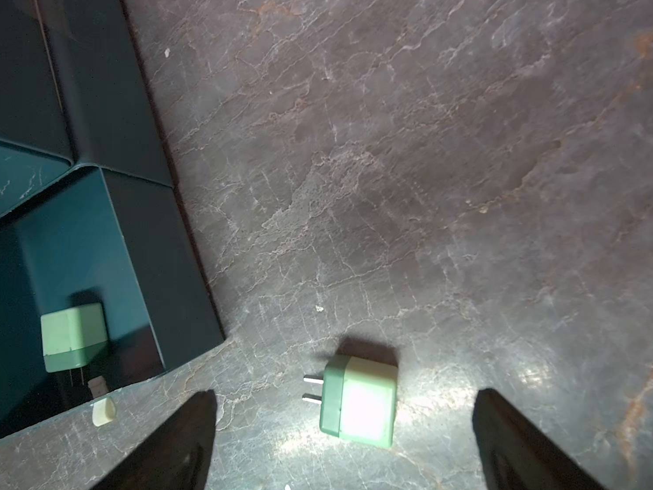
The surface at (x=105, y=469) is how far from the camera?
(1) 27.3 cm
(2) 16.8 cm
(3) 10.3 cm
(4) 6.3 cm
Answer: (1) 27.3 cm
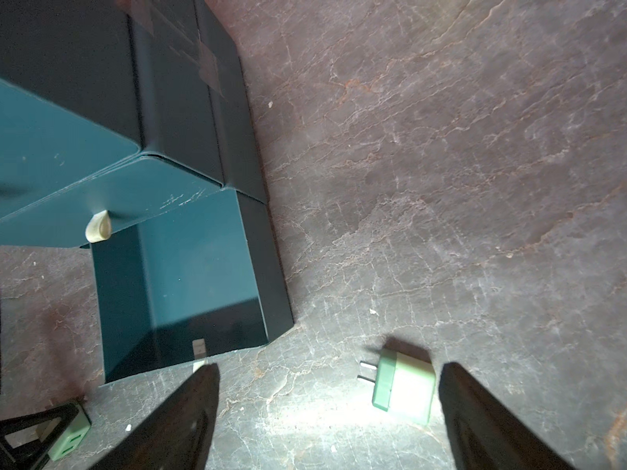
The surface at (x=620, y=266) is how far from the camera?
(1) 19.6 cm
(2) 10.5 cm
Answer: (1) 19.6 cm
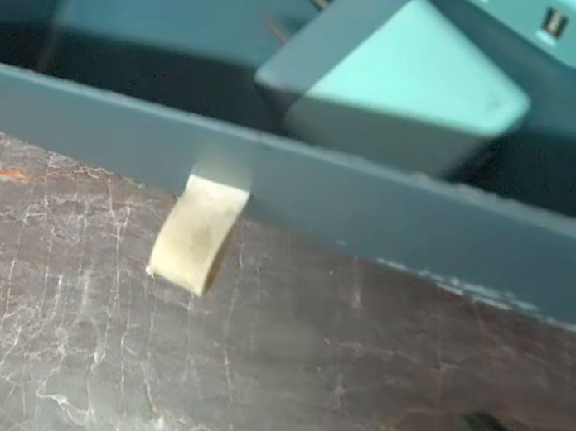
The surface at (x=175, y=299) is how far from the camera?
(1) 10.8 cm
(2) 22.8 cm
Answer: (2) 22.8 cm
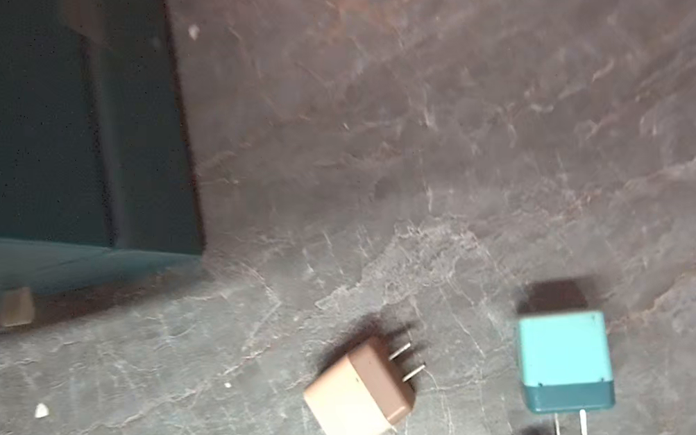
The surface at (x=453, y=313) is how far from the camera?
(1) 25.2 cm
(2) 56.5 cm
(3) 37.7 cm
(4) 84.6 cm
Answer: (1) 25.2 cm
